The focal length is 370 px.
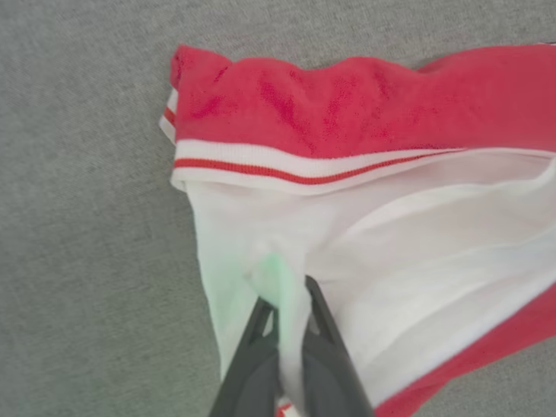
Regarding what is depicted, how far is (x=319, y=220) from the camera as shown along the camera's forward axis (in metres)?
0.14

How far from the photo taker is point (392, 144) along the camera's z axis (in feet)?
0.50

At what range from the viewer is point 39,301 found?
0.16 metres

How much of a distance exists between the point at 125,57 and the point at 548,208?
0.19 m

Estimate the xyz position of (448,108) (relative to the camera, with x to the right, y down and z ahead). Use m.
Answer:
(0.073, -0.043, 0.156)

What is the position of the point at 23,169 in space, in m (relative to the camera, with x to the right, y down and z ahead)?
(-0.108, -0.017, 0.161)

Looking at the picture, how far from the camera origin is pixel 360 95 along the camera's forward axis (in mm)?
153

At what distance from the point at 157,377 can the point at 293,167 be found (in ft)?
0.36

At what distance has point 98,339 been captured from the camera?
0.16 m

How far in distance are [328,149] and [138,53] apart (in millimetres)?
93

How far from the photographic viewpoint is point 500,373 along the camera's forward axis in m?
0.18

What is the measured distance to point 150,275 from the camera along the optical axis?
0.531 feet

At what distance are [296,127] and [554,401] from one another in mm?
199

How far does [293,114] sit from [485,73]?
3.48 inches

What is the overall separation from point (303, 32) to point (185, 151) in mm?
78

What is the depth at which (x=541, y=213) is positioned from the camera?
0.15 m

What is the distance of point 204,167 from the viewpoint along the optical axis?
0.464 feet

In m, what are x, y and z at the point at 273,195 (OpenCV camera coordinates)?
(-0.002, -0.005, 0.145)
